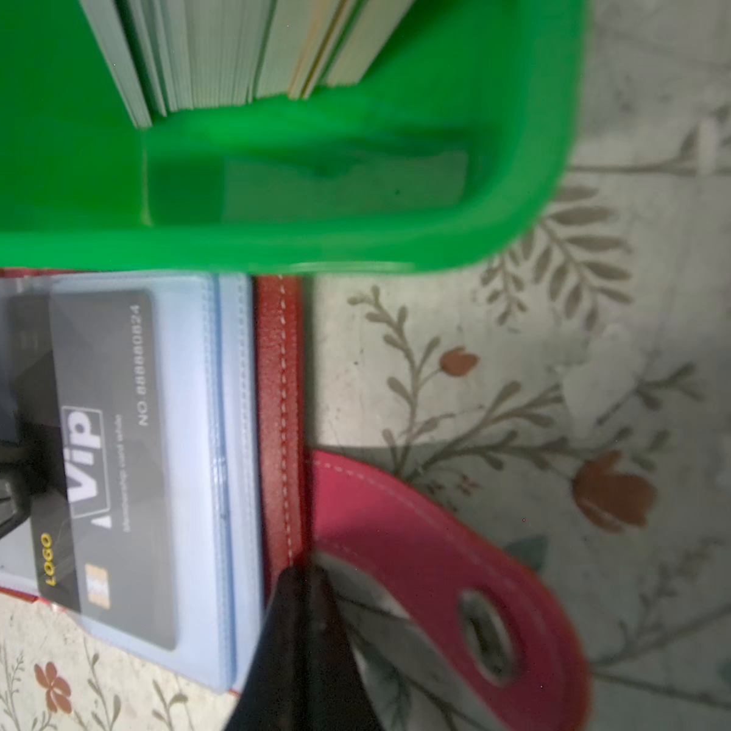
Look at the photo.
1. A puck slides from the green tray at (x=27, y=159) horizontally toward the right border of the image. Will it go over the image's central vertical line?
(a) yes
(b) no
(a)
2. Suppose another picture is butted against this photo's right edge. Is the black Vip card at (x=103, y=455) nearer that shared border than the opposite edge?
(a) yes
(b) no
(b)
